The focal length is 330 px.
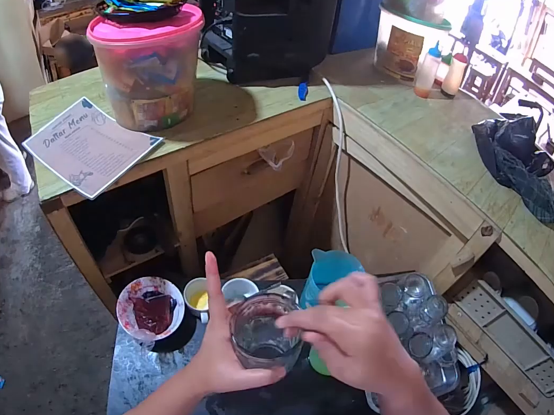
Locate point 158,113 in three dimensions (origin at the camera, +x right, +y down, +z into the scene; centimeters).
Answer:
(-25.8, -20.1, 66.3)

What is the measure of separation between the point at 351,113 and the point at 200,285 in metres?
0.583

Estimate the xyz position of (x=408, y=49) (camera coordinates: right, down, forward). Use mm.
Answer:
(431, -483, 892)

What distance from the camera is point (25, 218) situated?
5.509 ft

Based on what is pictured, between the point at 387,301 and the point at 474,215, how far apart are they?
279 mm

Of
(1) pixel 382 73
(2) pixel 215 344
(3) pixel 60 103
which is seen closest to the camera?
(2) pixel 215 344

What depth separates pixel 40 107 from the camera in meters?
0.713

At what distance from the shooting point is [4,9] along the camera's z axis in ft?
5.234

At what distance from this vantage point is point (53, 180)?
564 millimetres

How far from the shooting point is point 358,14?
1.097 metres

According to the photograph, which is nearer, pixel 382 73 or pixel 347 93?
pixel 347 93

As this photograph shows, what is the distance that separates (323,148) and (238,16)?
1.572ft

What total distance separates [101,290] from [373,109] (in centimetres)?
92.0

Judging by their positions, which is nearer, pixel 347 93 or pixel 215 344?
pixel 215 344

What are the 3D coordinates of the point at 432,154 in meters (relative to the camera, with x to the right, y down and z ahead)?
(0.395, -0.121, 0.753)

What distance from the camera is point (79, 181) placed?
1.860ft

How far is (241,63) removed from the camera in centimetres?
81.2

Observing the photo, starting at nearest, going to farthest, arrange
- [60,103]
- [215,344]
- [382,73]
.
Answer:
1. [215,344]
2. [60,103]
3. [382,73]

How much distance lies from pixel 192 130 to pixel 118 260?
0.430 m

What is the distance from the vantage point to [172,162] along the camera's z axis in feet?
2.249

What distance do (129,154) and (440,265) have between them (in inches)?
32.55

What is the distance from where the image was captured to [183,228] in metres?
0.872
